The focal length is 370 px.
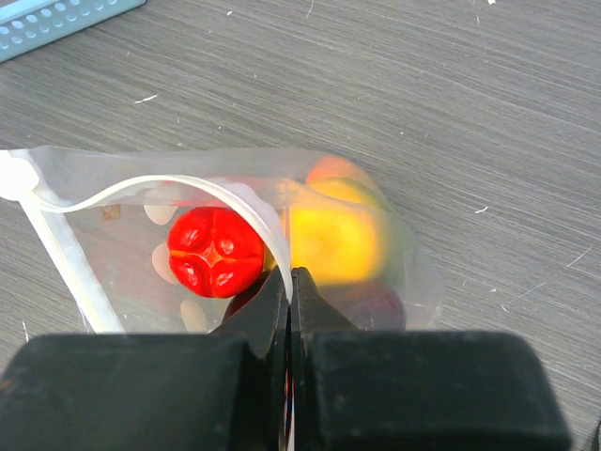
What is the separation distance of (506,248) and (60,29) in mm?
484

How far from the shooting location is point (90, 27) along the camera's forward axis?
38.5cm

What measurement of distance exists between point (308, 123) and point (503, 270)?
22.4 centimetres

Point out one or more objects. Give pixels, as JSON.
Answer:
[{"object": "zip-top bag", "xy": [103, 203]}]

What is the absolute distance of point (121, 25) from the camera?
0.383m

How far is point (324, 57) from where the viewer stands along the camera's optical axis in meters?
0.364

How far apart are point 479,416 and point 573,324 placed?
372mm

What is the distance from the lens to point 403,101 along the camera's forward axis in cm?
35.3

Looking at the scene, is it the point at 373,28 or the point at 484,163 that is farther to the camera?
the point at 373,28

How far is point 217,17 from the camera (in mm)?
377

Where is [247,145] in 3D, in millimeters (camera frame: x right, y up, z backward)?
(-46, 82, -357)

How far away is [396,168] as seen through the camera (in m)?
0.345

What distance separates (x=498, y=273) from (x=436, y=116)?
156mm

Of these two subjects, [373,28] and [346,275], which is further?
[373,28]

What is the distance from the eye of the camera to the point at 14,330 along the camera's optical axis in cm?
34.8

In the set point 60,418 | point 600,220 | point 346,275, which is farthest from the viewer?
point 600,220

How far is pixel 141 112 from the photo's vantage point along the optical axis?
36.9cm

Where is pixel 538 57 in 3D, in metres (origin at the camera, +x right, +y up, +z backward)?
(0.233, 0.165, -0.350)
